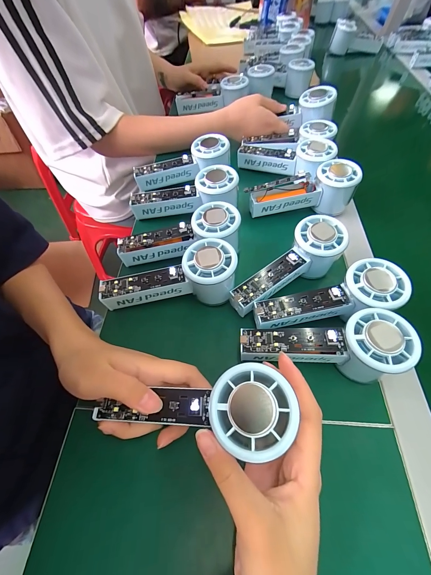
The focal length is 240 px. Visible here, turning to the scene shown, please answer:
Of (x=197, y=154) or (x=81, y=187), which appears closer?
(x=197, y=154)

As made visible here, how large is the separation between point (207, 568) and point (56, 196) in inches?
52.33

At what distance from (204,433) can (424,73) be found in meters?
1.146

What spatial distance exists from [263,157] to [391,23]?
104.2 centimetres

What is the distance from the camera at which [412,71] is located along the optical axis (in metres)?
0.737

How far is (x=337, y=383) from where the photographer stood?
0.840ft

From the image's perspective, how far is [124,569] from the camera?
0.185 m

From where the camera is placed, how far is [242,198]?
36.5cm

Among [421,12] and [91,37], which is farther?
[421,12]

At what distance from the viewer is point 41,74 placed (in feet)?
1.088

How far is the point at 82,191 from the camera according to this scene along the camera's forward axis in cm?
60.7

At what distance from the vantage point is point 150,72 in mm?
551

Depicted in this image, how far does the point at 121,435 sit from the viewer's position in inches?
7.74

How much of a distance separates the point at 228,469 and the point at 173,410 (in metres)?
0.053

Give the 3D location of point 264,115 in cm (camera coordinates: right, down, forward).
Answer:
(8.3, -29.1, 41.4)

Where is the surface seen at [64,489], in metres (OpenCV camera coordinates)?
(-0.128, 0.171, 0.207)

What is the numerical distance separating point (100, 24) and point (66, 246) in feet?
3.667

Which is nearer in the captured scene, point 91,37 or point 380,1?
point 91,37

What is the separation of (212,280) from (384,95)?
2.632 meters

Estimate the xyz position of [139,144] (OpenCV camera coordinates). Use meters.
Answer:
(-0.131, -0.246, 0.421)

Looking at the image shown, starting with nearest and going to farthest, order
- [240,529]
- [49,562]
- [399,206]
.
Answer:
[240,529]
[49,562]
[399,206]

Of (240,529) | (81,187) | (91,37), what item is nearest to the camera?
(240,529)

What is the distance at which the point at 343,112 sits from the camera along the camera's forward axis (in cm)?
107.8
